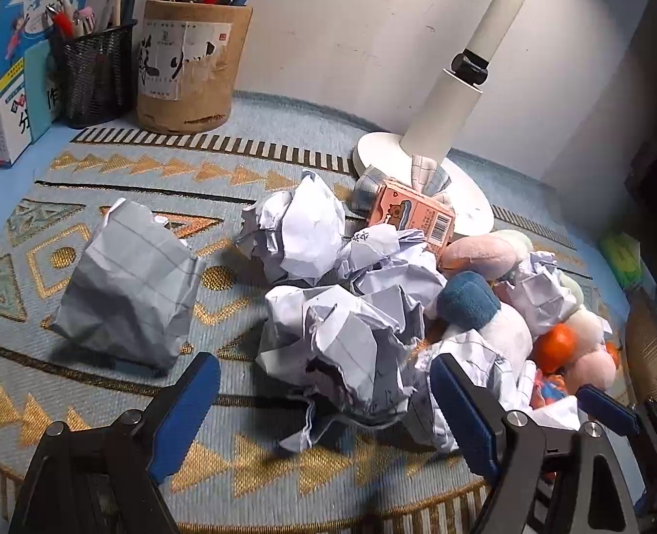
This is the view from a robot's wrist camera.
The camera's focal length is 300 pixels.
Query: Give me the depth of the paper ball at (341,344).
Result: 3.4 inches
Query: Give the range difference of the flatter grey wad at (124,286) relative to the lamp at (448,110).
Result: -6.1 inches
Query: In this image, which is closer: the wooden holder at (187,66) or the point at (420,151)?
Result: The wooden holder at (187,66)
